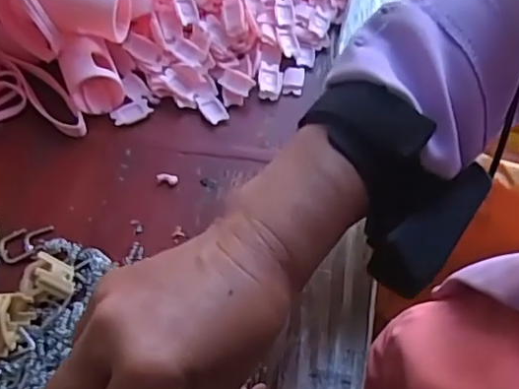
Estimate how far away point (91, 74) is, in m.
0.345
